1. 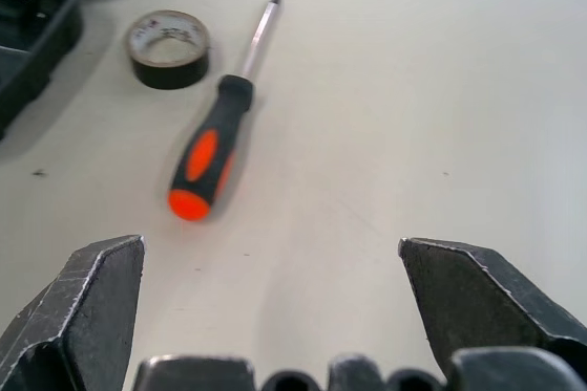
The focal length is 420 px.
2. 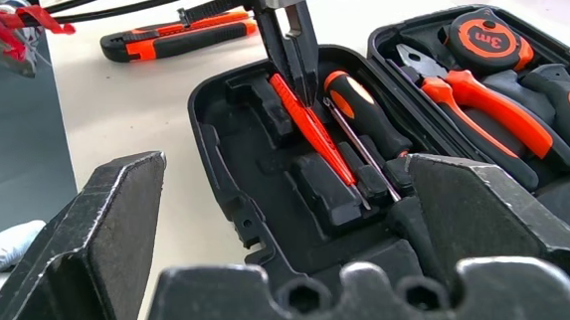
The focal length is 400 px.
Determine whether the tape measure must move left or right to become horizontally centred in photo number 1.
Right
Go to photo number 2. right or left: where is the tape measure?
Right
